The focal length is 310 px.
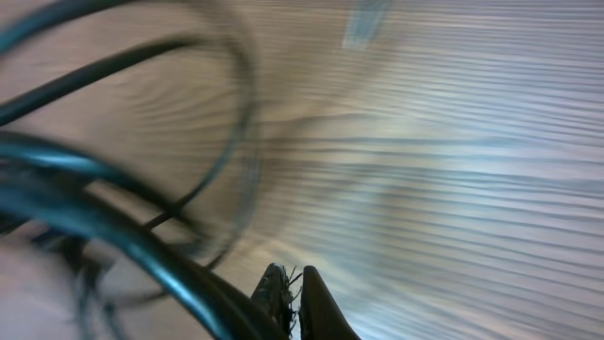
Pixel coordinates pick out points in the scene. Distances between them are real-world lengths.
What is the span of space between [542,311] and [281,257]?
0.604ft

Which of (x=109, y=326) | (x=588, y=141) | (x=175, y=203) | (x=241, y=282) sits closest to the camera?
(x=588, y=141)

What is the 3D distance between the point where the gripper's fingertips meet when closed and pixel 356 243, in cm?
15.3

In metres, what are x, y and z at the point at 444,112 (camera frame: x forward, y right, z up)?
(0.222, 0.106, 0.040)

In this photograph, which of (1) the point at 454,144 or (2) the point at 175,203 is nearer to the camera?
(1) the point at 454,144

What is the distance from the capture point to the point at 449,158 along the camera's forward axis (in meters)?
0.219

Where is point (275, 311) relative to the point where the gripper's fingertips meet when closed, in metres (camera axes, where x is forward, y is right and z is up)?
(-0.028, -0.005, 0.004)

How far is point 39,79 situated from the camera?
0.390 m

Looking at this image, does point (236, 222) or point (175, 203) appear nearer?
point (236, 222)

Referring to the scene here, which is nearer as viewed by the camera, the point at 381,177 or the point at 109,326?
the point at 381,177

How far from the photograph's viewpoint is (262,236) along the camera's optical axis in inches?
10.55

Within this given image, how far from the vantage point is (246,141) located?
27.8 centimetres

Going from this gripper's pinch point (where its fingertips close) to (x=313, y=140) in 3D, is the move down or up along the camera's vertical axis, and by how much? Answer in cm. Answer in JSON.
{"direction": "up", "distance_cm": 5.8}

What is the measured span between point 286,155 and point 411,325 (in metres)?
0.162

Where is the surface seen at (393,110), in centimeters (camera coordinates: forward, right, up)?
(23.5, 7.2, 4.5)

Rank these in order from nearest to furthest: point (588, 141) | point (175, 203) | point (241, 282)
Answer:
point (588, 141)
point (241, 282)
point (175, 203)

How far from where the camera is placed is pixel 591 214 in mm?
189

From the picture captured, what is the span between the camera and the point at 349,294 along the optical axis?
239 mm

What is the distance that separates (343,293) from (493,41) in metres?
0.216

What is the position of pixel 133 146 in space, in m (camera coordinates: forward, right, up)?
(0.327, -0.178, 0.023)

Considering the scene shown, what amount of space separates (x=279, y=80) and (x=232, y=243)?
0.152 metres

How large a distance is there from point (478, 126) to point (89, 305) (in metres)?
0.425

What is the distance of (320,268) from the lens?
0.815 ft

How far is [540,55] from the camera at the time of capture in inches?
7.99

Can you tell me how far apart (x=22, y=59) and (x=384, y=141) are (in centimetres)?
48.4

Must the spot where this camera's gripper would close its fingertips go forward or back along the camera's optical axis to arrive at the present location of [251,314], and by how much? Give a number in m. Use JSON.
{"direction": "back", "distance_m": 0.031}

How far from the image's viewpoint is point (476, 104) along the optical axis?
21.5 cm
